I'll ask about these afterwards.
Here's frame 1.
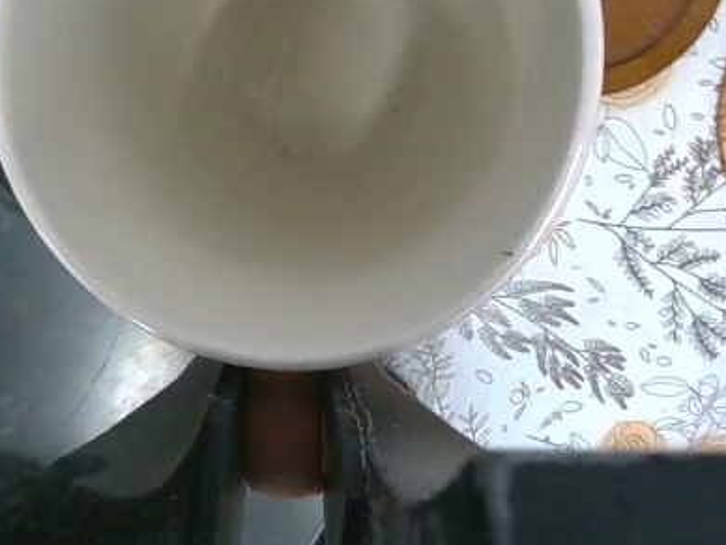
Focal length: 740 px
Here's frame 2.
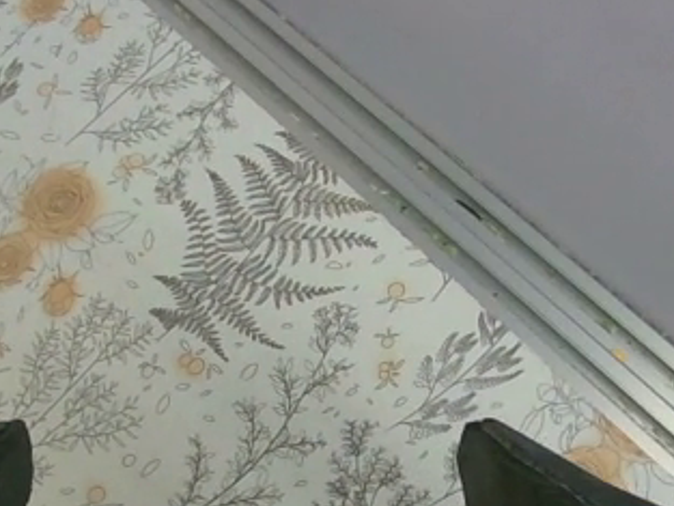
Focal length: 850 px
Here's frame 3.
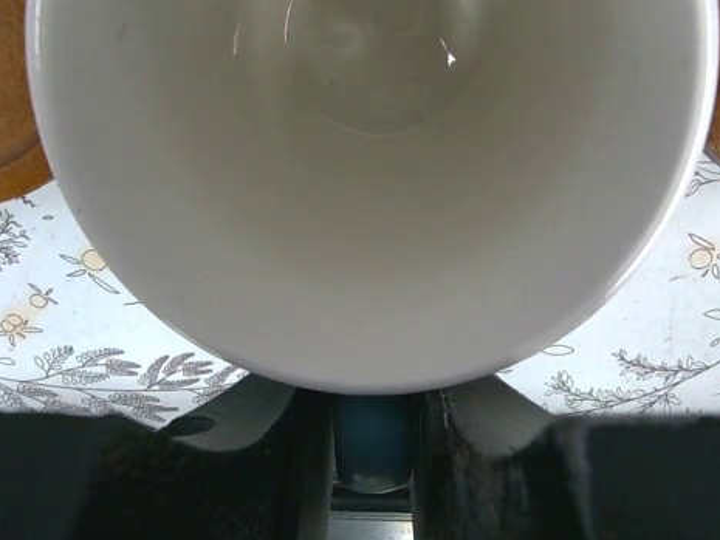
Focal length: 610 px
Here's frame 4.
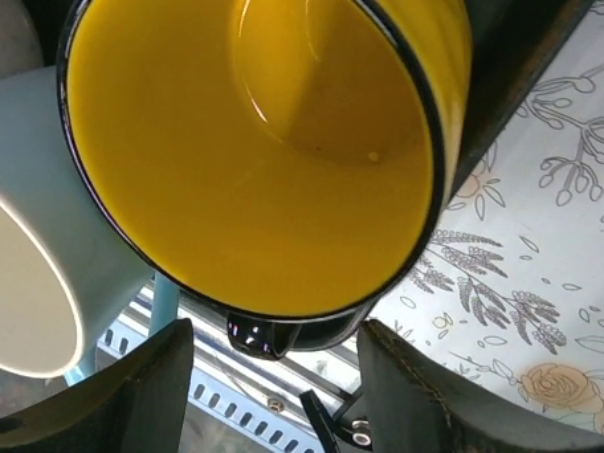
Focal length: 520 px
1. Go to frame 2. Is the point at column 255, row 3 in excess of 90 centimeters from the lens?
no
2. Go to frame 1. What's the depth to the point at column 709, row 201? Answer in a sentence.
That's 29.8 centimeters.
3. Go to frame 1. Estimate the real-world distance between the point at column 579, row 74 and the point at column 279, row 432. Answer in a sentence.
They're about 7.1 centimeters apart.
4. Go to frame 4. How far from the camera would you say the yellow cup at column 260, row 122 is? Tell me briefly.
Approximately 18.6 centimeters.
